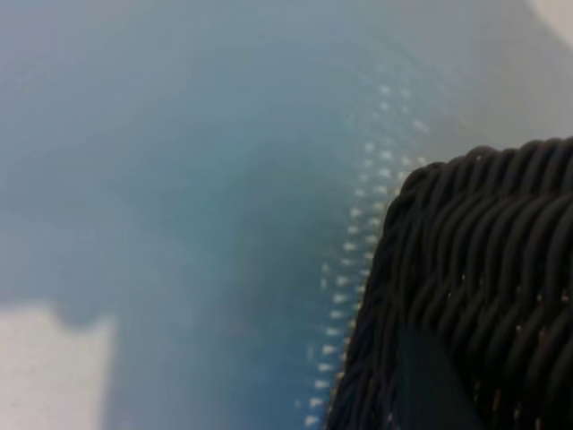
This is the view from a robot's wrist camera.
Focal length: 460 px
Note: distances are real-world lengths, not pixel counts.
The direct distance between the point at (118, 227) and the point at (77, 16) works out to 56 mm.
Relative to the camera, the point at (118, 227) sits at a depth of 130 mm.
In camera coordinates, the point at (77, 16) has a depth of 120 mm.
